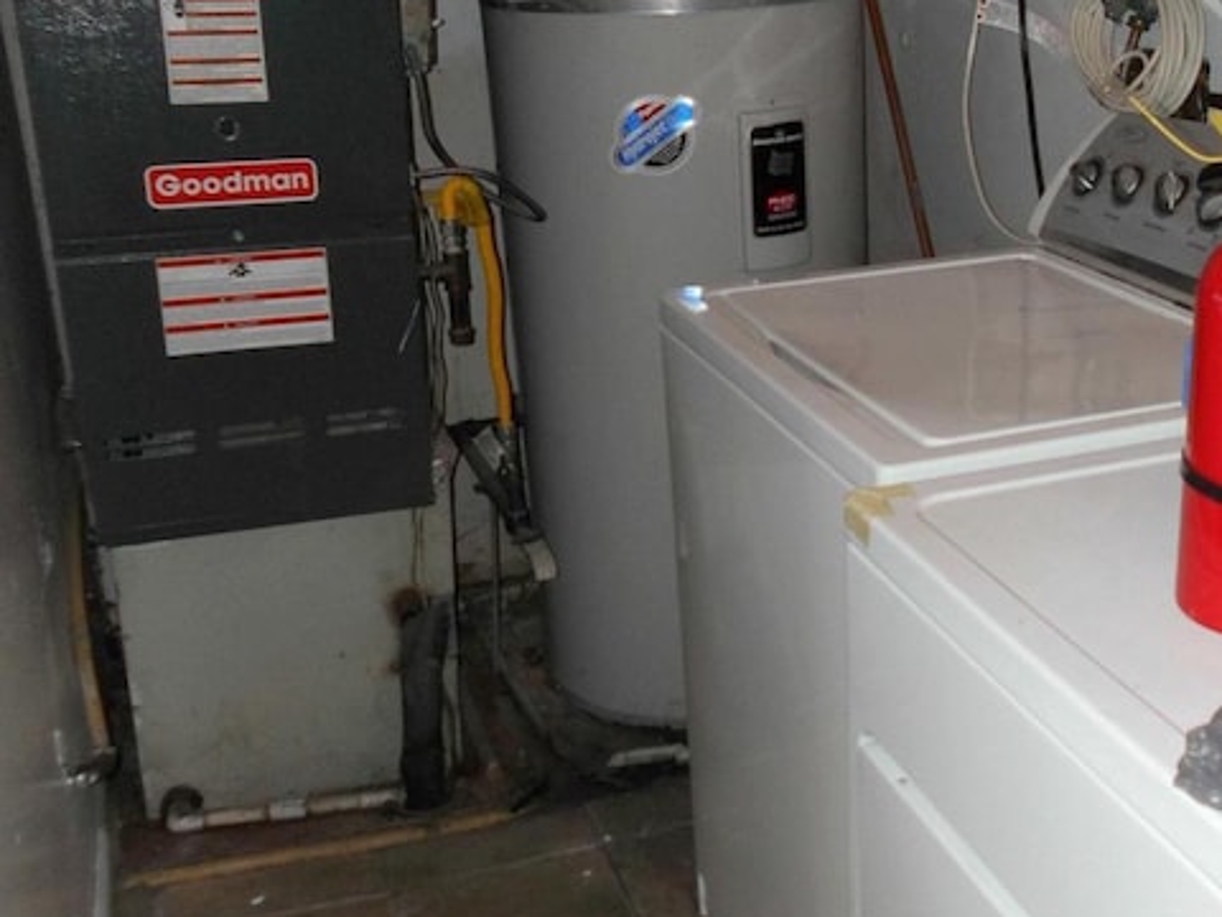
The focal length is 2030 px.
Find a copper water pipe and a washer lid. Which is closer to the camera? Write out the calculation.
Copper water pipe: pixel (874, 14), depth ≈ 322.2 cm
Washer lid: pixel (973, 342), depth ≈ 211.7 cm
Compare the depths: 211.7 < 322.2
Closer: washer lid
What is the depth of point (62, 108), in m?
2.42
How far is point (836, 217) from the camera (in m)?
2.89
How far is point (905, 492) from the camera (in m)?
1.79
